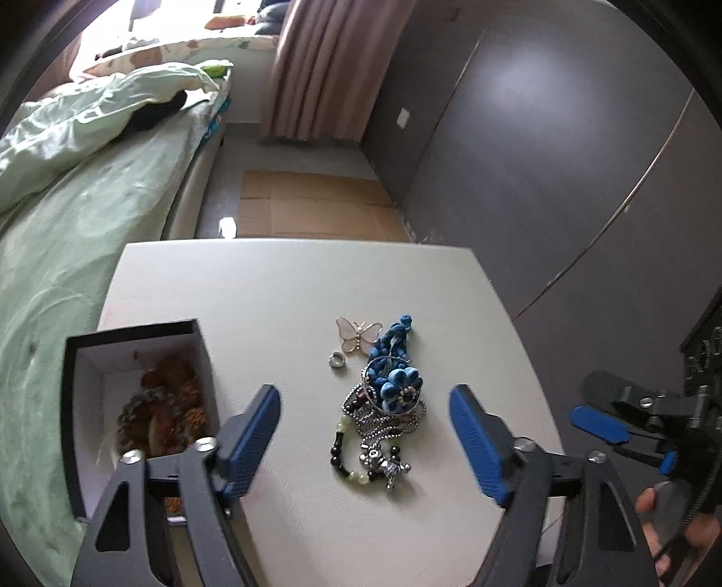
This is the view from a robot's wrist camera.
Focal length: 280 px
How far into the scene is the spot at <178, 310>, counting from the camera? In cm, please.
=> 19.7
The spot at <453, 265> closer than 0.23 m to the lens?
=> No.
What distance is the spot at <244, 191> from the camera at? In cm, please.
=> 98.1
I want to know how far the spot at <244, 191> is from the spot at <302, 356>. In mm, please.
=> 1030
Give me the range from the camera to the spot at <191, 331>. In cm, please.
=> 14.2
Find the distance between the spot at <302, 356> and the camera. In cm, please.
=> 21.3
